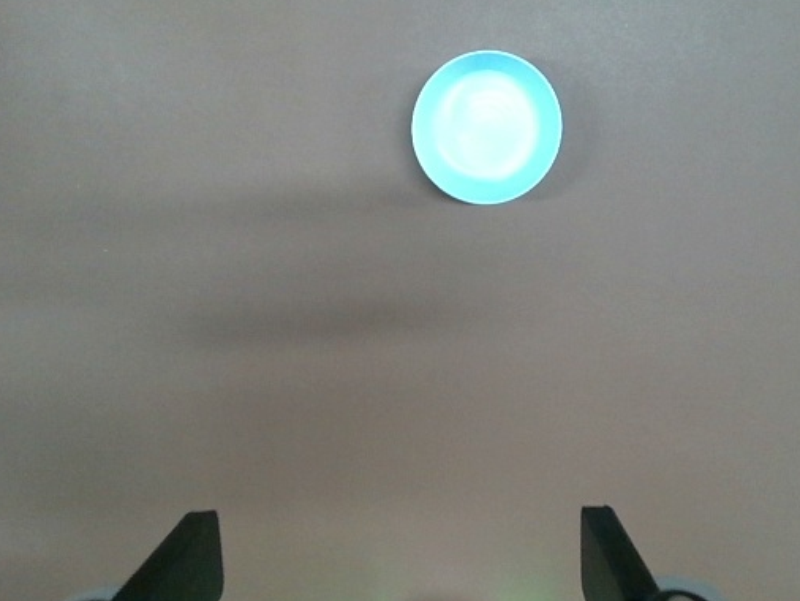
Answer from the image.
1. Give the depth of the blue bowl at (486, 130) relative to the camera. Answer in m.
Its depth is about 0.533 metres.
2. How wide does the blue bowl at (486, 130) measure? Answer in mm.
I'd estimate 127 millimetres.
